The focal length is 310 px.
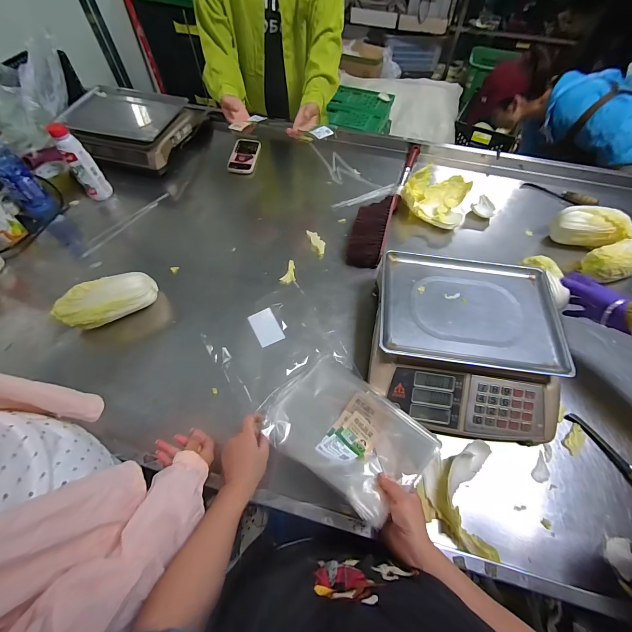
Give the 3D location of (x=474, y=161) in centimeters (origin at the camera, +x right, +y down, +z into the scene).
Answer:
(52.0, -50.5, 102.0)

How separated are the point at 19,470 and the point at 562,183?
4.397 ft

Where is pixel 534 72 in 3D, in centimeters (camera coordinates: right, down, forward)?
(81.8, -91.1, 116.8)

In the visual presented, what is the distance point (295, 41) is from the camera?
0.90 m

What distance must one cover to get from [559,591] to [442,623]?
0.35 m

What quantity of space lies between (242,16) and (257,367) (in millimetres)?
958

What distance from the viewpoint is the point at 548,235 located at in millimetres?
813

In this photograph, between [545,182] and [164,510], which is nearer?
[164,510]

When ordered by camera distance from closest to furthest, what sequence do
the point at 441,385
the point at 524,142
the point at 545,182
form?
the point at 441,385 < the point at 545,182 < the point at 524,142

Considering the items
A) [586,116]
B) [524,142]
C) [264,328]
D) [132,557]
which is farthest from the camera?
[524,142]

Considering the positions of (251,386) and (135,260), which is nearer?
(251,386)

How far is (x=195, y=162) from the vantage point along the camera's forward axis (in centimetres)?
100.7

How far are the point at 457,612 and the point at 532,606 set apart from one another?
45.40 inches

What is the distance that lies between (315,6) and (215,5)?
0.26m

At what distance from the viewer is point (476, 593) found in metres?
0.36

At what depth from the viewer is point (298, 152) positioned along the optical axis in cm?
112.9

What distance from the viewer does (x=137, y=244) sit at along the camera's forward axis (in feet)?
2.89

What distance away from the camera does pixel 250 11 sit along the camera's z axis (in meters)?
0.85

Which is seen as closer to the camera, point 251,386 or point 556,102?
point 251,386

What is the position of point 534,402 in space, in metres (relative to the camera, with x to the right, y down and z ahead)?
(0.391, 0.155, 0.554)

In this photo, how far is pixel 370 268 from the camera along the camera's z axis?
784 mm

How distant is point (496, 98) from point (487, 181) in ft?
1.81

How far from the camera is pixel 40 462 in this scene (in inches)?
13.42
